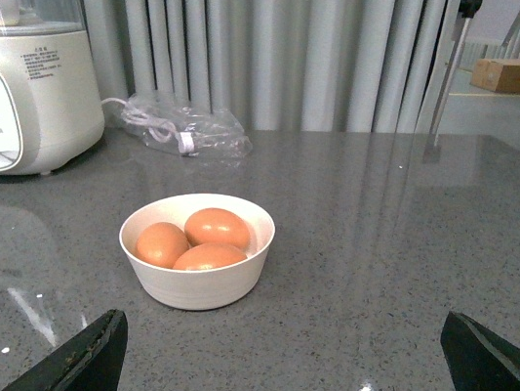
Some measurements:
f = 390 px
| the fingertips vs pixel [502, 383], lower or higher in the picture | Higher. |
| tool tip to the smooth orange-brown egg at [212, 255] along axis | 154 millimetres. |
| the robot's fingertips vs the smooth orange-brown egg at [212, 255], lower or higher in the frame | Lower. |
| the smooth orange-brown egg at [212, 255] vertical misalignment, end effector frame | 80 millimetres down. |
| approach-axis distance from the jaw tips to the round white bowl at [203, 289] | 135 millimetres. |
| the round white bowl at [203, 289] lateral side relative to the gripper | Left. |
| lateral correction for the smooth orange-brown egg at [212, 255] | 33 millimetres to the left. |
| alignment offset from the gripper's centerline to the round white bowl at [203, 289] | 38 millimetres to the left and 95 millimetres down. |
